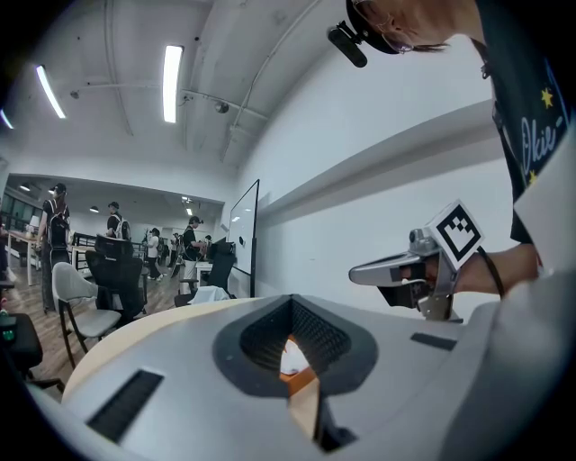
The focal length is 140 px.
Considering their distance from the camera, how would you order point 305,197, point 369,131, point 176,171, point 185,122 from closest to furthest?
1. point 369,131
2. point 305,197
3. point 185,122
4. point 176,171

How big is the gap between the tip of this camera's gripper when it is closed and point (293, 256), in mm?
1055

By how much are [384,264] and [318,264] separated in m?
0.78

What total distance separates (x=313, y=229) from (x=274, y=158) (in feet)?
3.01

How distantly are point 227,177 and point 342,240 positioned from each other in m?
3.19

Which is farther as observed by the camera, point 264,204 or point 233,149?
point 233,149

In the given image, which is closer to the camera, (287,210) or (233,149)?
(287,210)

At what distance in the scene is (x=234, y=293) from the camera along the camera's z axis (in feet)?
8.44

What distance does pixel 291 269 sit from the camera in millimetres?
1150

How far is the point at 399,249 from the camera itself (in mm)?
509

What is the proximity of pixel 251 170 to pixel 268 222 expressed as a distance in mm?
1046

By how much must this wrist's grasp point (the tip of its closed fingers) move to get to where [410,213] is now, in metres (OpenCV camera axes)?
(0.529, -0.126, 0.371)

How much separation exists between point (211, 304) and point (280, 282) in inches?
30.52

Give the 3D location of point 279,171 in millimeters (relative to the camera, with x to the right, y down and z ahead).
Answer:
(-95, -559, 1226)

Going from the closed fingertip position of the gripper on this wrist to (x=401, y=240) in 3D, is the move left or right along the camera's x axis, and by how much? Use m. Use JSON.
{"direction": "right", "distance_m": 0.495}

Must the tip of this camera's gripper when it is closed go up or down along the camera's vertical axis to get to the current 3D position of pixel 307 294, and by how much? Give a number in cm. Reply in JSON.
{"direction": "down", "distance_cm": 42.3}

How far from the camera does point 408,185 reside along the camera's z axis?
1.618ft

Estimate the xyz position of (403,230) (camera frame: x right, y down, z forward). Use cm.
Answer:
(51.2, -0.1, 50.3)

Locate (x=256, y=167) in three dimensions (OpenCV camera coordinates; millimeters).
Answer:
(-495, -941, 1878)

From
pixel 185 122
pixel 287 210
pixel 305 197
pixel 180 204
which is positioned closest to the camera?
pixel 305 197

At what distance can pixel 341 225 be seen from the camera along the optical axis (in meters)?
0.80

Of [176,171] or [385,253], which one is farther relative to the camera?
[176,171]

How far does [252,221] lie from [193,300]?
916mm

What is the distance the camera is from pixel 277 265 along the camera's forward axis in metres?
1.35

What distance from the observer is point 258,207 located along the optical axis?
5.043 feet

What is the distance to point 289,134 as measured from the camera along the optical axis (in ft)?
3.85

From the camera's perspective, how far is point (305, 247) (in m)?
1.04
